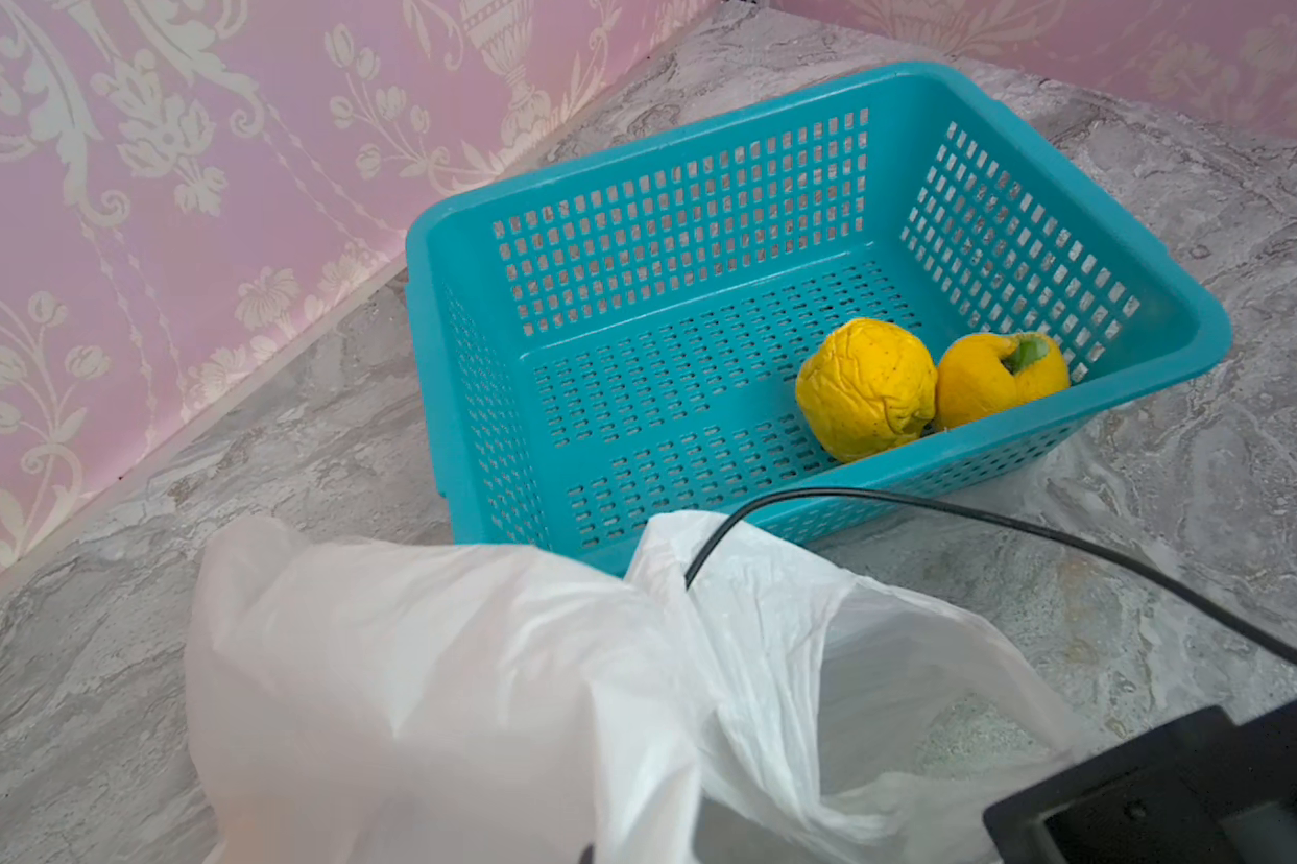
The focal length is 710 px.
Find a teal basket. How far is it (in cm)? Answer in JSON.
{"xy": [670, 147], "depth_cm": 43.2}
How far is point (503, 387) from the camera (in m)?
0.444
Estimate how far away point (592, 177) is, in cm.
43.0
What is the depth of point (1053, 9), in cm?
62.0
